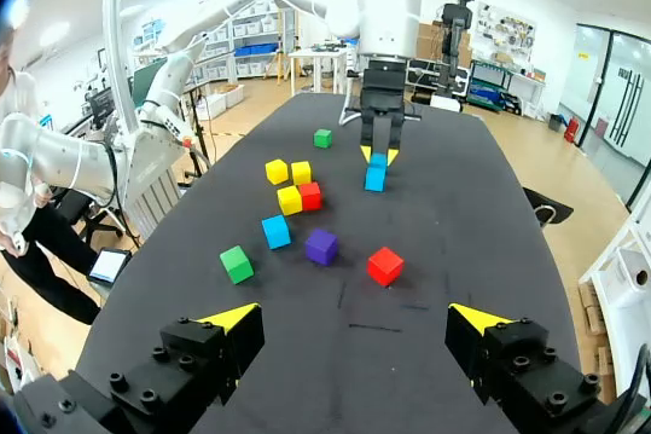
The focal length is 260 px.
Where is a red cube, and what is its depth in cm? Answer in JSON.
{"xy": [384, 266], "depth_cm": 29.0}
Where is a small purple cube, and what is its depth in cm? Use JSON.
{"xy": [323, 244], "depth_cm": 30.5}
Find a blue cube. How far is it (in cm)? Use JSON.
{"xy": [277, 230], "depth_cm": 31.8}
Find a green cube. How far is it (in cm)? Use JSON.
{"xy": [233, 258], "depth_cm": 27.5}
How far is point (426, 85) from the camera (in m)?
3.179
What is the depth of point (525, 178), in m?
2.031
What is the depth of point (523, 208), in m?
0.427
